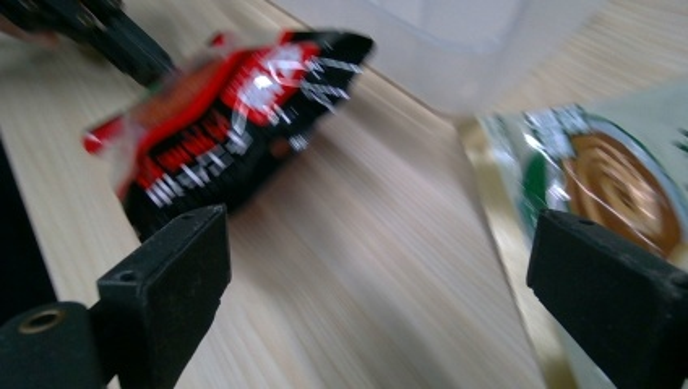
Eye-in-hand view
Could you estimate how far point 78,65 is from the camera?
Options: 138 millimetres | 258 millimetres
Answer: 258 millimetres
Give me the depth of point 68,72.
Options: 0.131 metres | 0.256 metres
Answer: 0.256 metres
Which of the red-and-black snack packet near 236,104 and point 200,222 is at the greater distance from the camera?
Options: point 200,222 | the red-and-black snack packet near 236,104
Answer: the red-and-black snack packet near 236,104
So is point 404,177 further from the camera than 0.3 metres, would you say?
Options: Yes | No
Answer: No
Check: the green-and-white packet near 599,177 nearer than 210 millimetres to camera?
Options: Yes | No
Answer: Yes
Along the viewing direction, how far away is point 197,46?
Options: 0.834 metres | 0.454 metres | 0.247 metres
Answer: 0.247 metres
